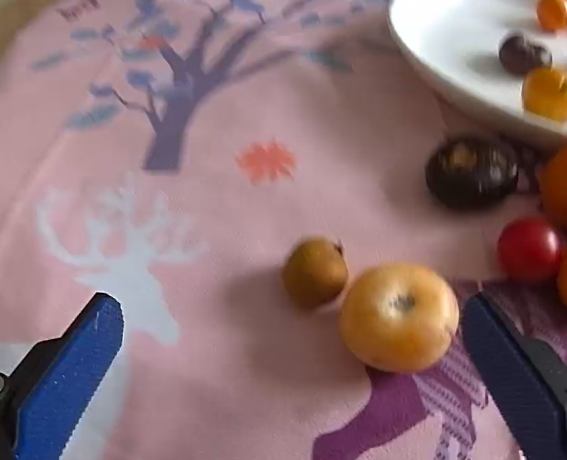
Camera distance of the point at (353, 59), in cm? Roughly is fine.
about 28 cm
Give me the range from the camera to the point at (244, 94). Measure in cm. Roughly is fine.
about 27 cm
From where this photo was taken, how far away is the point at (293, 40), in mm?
about 307 mm
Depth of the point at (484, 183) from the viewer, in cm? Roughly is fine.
about 18 cm
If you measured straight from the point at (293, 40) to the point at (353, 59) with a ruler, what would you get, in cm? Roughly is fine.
about 6 cm
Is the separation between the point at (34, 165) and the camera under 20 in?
yes
